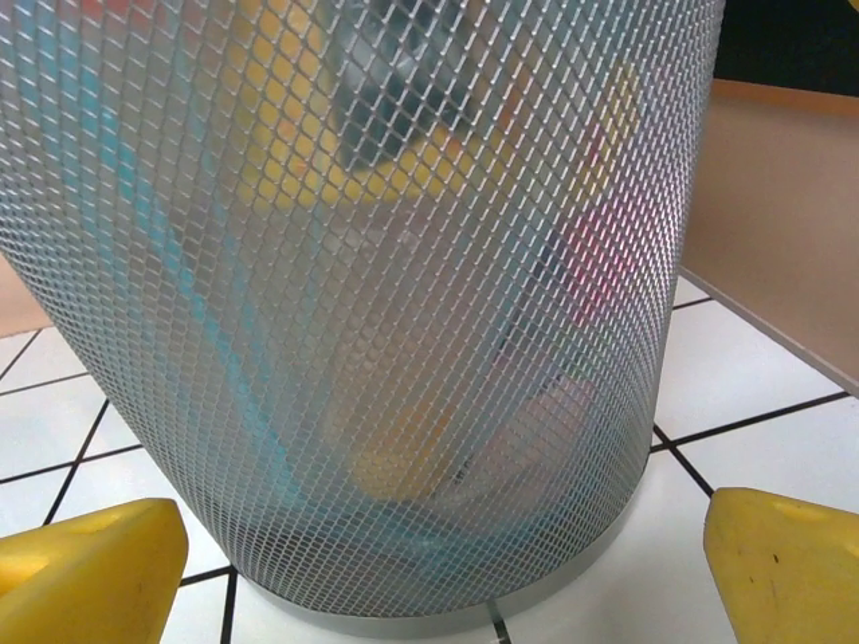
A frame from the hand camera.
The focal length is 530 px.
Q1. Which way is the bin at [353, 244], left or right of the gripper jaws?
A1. It's left for the bin at [353, 244].

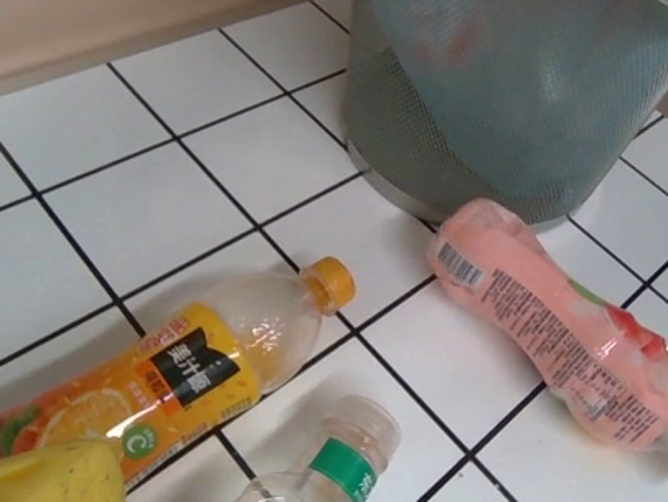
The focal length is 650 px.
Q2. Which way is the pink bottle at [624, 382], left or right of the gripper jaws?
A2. It's right for the pink bottle at [624, 382].

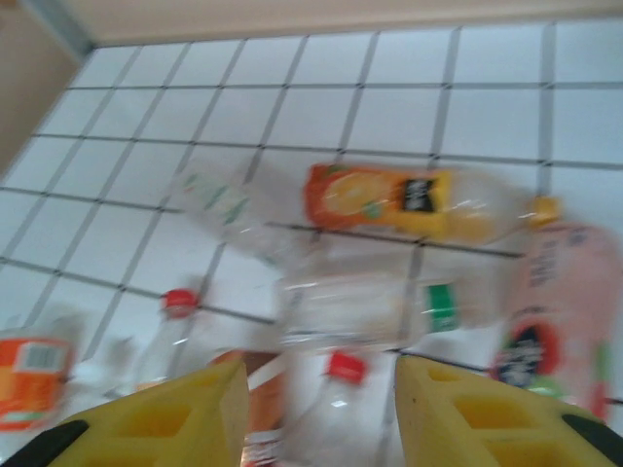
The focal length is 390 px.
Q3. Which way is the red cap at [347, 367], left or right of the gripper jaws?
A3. It's right for the red cap at [347, 367].

